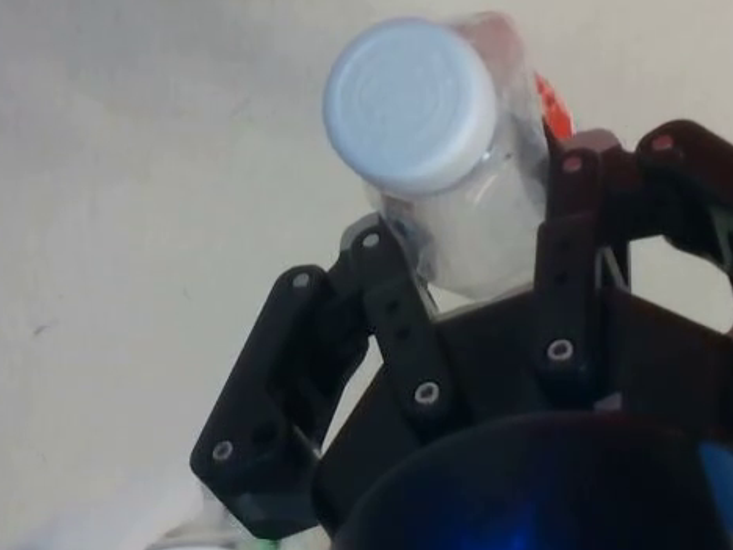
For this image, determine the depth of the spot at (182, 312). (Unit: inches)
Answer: 21.5
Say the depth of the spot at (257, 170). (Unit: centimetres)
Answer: 48.5
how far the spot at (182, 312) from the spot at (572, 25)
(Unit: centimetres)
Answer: 26.3
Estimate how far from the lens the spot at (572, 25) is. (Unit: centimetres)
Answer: 47.4
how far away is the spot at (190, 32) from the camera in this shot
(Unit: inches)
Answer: 16.4
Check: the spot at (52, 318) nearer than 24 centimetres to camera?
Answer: no
